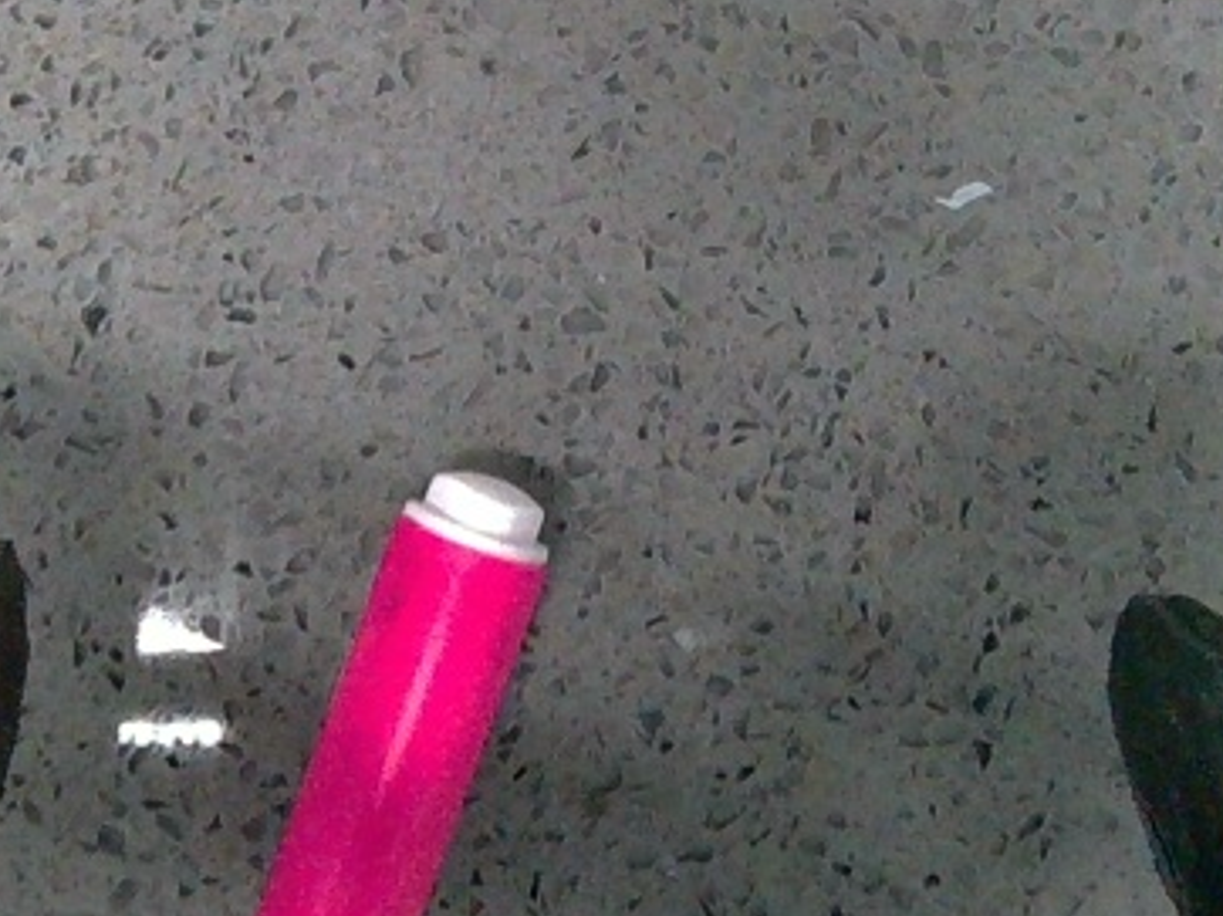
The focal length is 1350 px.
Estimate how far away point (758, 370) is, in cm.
13.8
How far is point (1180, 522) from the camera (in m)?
0.14
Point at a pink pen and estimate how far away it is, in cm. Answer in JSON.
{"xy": [369, 833], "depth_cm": 12.2}
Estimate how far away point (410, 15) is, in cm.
13.6
